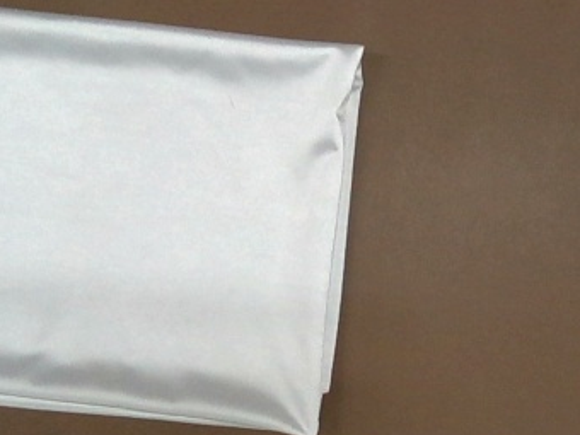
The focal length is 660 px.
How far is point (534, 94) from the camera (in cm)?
59.5
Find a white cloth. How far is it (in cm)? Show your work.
Location: (92, 212)
Endpoints: (60, 408), (99, 21)
Apparent size = √((99 − 60)² + (408 − 21)²) = 389 px
Real size ≈ 34.6 cm
Depth = focal length × real size ÷ apparent size = 660 × 34.6 ÷ 389 = 58.7 cm
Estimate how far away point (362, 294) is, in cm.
59.8
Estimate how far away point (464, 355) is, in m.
0.602
